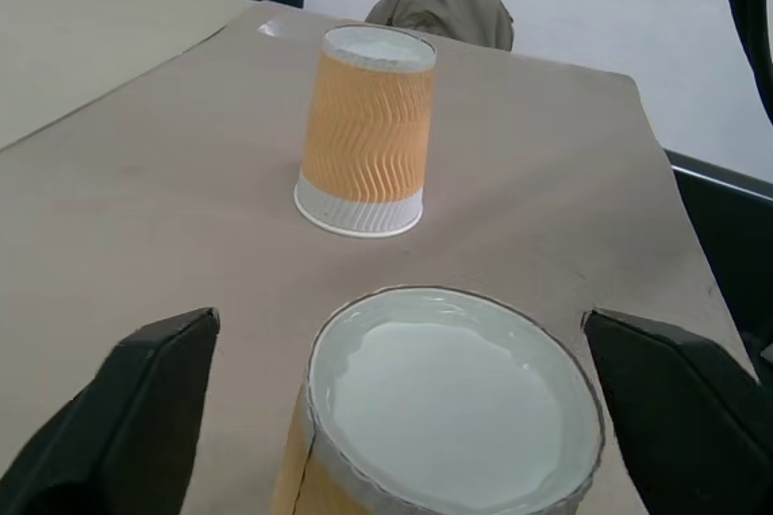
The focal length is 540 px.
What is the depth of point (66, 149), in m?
0.30
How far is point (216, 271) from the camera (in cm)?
23.6
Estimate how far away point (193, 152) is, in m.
0.32
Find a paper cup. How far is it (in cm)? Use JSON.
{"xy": [358, 189], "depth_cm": 26.0}
